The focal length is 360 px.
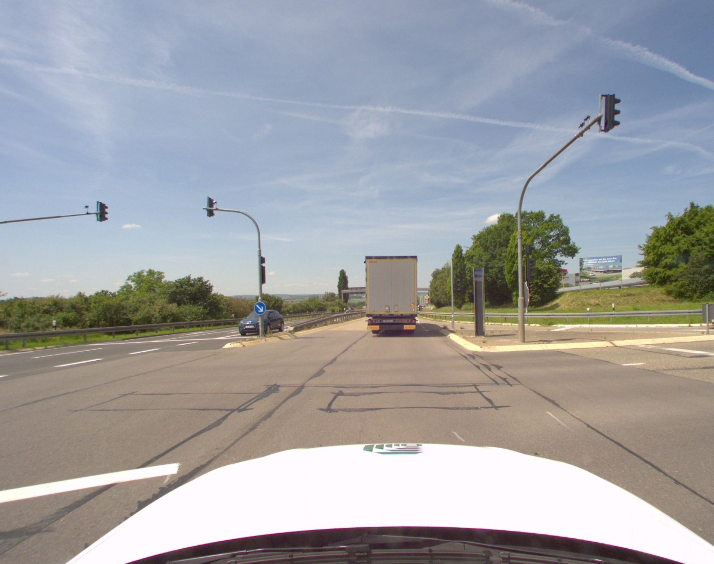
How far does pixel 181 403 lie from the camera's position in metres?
6.11

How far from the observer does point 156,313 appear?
36614 mm

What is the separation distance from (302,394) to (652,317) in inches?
1046

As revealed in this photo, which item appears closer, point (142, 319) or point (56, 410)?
point (56, 410)

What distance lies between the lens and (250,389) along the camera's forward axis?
6944mm

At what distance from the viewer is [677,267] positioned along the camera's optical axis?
30819mm

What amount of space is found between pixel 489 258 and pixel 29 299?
1800 inches

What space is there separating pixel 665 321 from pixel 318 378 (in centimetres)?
2288

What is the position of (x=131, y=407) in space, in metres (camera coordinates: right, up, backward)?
(-3.54, -1.97, -5.96)

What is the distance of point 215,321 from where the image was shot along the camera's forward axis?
120 ft

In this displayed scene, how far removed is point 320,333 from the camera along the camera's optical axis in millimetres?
21176

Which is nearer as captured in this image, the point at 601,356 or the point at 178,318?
the point at 601,356

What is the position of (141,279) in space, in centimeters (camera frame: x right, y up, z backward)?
(-3030, 13, -5456)

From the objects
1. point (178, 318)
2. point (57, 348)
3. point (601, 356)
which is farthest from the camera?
point (178, 318)

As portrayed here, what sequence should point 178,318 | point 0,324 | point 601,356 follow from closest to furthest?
point 601,356
point 0,324
point 178,318

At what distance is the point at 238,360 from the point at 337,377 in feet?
14.3

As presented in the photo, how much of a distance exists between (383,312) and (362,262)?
2563mm

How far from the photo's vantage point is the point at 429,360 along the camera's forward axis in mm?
9837

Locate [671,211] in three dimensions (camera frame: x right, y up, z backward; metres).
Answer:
(30.48, 6.72, -32.98)

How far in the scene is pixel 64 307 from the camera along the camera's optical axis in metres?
30.5

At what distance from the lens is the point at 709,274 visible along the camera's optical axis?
28.7 metres

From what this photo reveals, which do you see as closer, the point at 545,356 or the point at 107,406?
the point at 107,406

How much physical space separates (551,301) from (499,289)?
12.3m
